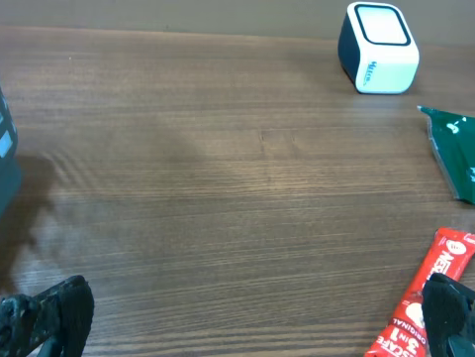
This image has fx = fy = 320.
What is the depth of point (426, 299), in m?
0.090
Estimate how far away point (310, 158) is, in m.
0.352
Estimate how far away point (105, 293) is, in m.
0.225
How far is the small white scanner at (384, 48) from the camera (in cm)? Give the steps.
Physical size ~ 11.3 cm
Edge pixels: (338, 48), (417, 48)
Size in pixels = 417 - 338 = 79 px
Distance from the camera = focal length * physical size / size in pixels = 320 * 11.3 / 79 = 45.8 cm
